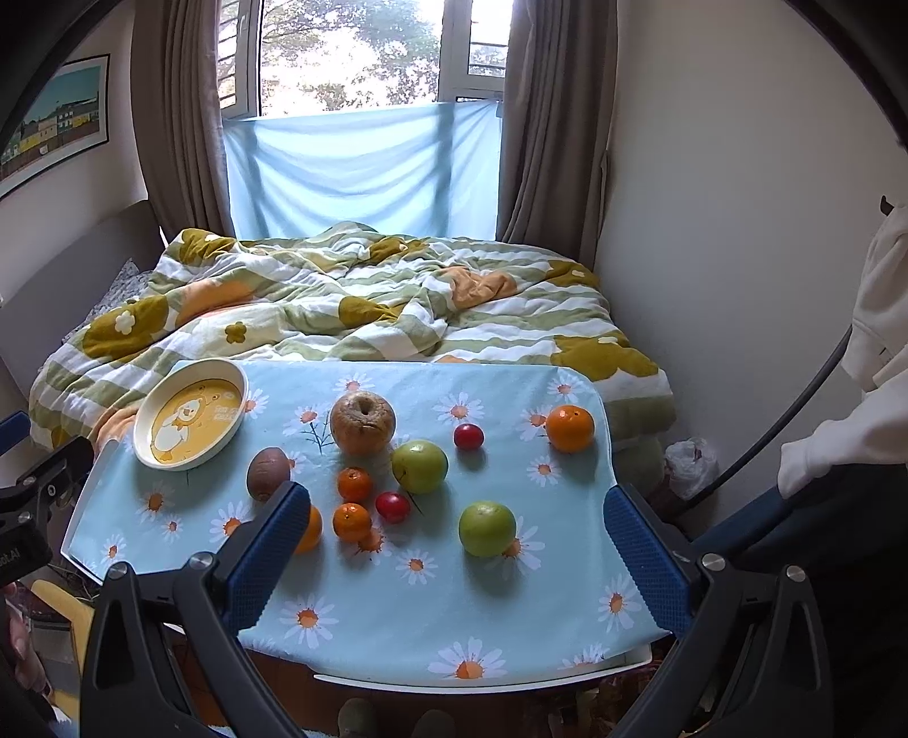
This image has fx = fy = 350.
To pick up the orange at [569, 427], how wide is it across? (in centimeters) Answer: Around 5.7 centimeters across.
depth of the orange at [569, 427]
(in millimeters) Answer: Around 369 millimeters.
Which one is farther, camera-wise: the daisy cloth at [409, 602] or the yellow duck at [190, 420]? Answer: I think the yellow duck.
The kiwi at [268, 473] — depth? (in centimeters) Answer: 31.0 centimeters or so.
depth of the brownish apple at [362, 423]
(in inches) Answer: Estimated at 13.2 inches.
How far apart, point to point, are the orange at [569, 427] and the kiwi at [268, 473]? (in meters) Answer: Roughly 0.323 meters in a straight line.
